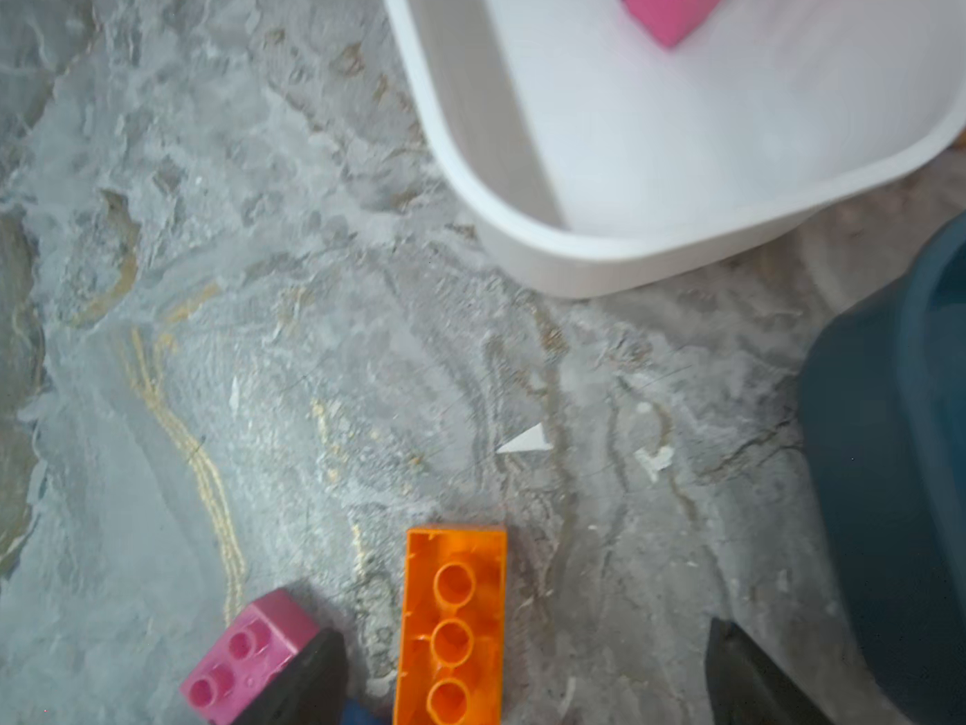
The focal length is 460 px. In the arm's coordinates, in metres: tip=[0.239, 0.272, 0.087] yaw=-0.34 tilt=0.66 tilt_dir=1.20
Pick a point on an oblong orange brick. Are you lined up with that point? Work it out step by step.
Oblong orange brick: pixel (450, 648)
Where the gripper would land if lowered straight down: (511, 593)
Gap right in the image ≈ -0.019 m
Gap up in the image ≈ -0.015 m
Image right, in the arm's axes = (cos(yaw), sin(yaw)) = (cos(-0.34), sin(-0.34)) = (0.943, -0.333)
Image up, in the arm's axes = (-sin(yaw), cos(yaw)) = (0.333, 0.943)
Move = gap right * image right + gap up * image up = -0.019 * (0.943, -0.333) + (-0.015) * (0.333, 0.943) = (-0.023, -0.008) m
Target = tip + move = (0.239, 0.272) + (-0.023, -0.008) = (0.216, 0.264) m
Distance to move = sqrt((-0.023)^2 + (-0.008)^2) = 0.024 m
Lined up (within 0.02 m)? 0.024 >= 0.02, so no
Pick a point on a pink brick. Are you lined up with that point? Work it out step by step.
Pink brick: pixel (673, 7)
Where the gripper would land if lowered straight down: (511, 593)
Gap right in the image ≈ 0.063 m
Gap up in the image ≈ 0.202 m
Image right, in the arm's axes = (cos(yaw), sin(yaw)) = (cos(-0.34), sin(-0.34)) = (0.943, -0.333)
Image up, in the arm's axes = (-sin(yaw), cos(yaw)) = (0.333, 0.943)
Move = gap right * image right + gap up * image up = 0.063 * (0.943, -0.333) + 0.202 * (0.333, 0.943) = (0.127, 0.170) m
Target = tip + move = (0.239, 0.272) + (0.127, 0.170) = (0.366, 0.442) m
Distance to move = sqrt(0.127^2 + 0.170^2) = 0.212 m
Lined up (within 0.02 m)? 0.212 >= 0.02, so no
